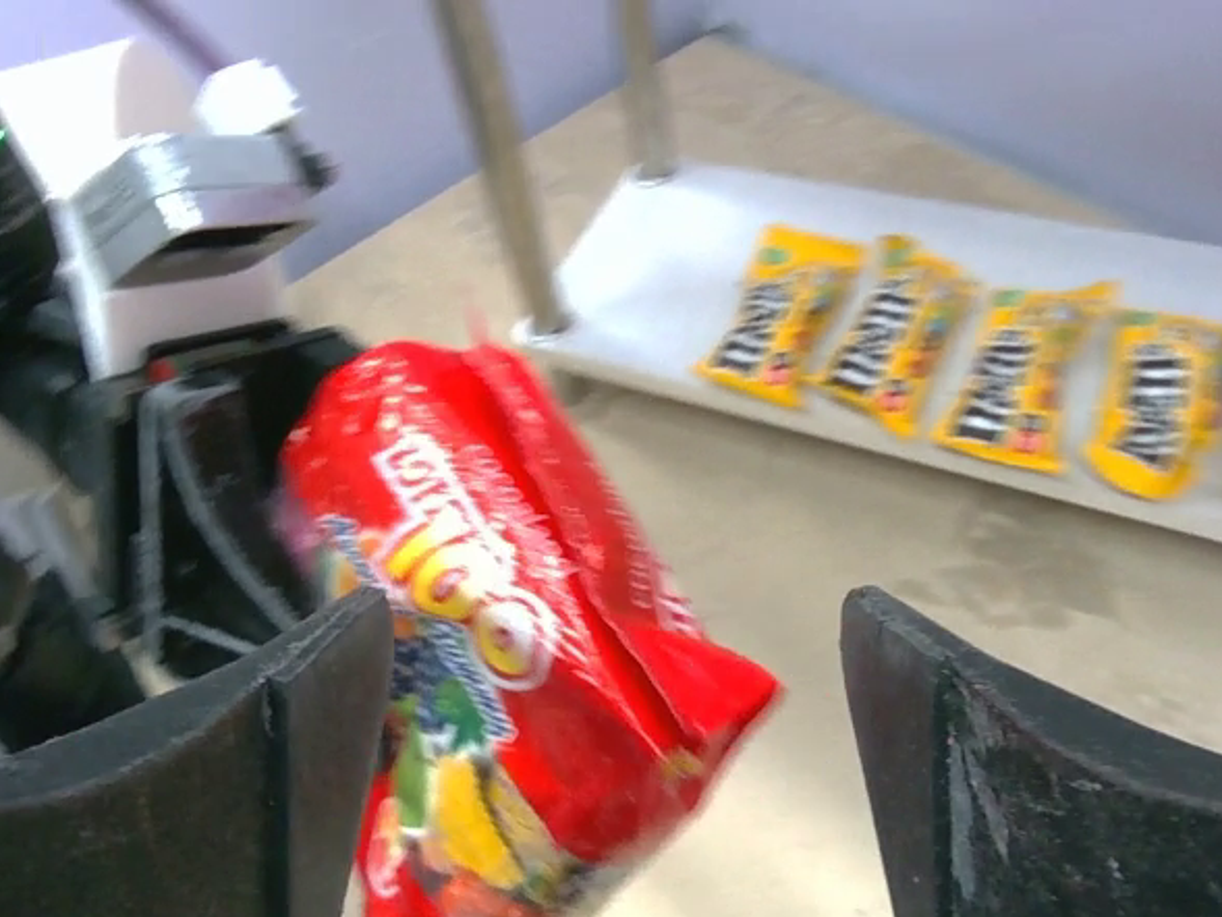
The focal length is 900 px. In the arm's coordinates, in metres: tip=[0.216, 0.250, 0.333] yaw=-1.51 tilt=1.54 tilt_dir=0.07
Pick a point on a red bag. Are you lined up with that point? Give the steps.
Red bag: pixel (575, 710)
Spot straight below the gripper: (661, 731)
Gap right in the image ≈ -0.019 m
Gap up in the image ≈ 0.005 m
Image right, in the arm's axes = (cos(yaw), sin(yaw)) = (cos(-1.51), sin(-1.51)) = (0.061, -0.998)
Image up, in the arm's axes = (-sin(yaw), cos(yaw)) = (0.998, 0.061)
Move = gap right × image right + gap up × image up = -0.019 × (0.061, -0.998) + 0.005 × (0.998, 0.061) = (0.004, 0.019) m
Target = tip + move = (0.216, 0.250) + (0.004, 0.019) = (0.220, 0.269) m
Length of the move = √(0.004² + 0.019²) = 0.019 m
Lined up (within 0.02 m)? 0.019 < 0.02, so yes
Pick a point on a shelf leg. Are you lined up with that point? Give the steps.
Shelf leg: pixel (478, 98)
Spot straight below the gripper: (661, 731)
Gap right in the image ≈ -0.088 m
Gap up in the image ≈ 0.347 m
Image right, in the arm's axes = (cos(yaw), sin(yaw)) = (cos(-1.51), sin(-1.51)) = (0.061, -0.998)
Image up, in the arm's axes = (-sin(yaw), cos(yaw)) = (0.998, 0.061)
Move = gap right × image right + gap up × image up = -0.088 × (0.061, -0.998) + 0.347 × (0.998, 0.061) = (0.341, 0.109) m
Target = tip + move = (0.216, 0.250) + (0.341, 0.109) = (0.557, 0.359) m
Length of the move = √(0.341² + 0.109²) = 0.358 m
Lined up (within 0.02 m)? 0.358 ≥ 0.02, so no
